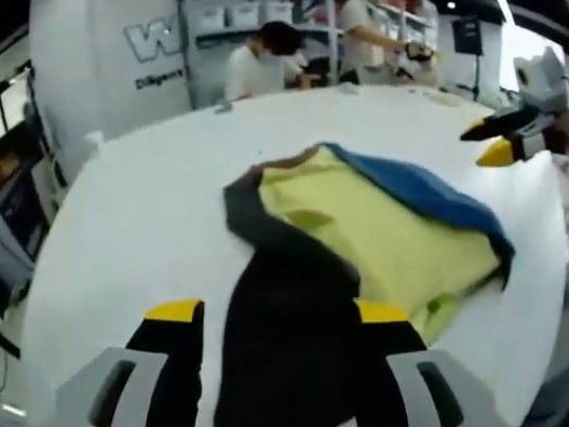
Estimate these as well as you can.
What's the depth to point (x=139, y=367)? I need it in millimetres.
52 millimeters
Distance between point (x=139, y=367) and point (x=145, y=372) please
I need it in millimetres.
4 millimeters
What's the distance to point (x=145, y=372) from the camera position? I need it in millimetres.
50 millimeters
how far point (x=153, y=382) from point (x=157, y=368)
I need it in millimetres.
7 millimeters
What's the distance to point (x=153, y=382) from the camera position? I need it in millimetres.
47 millimeters
